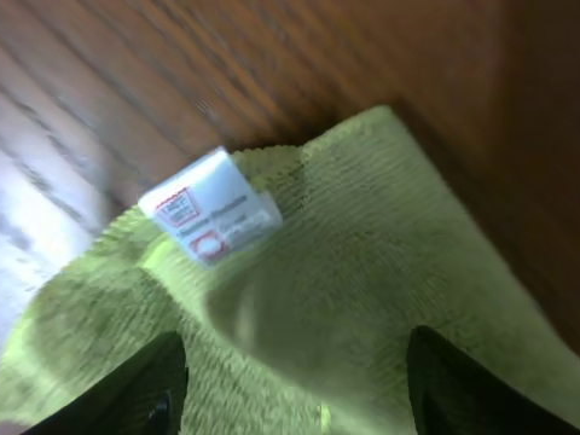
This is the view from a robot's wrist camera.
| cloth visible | YES |
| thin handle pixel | can't see any thin handle |
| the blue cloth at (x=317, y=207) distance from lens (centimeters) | not in this picture |
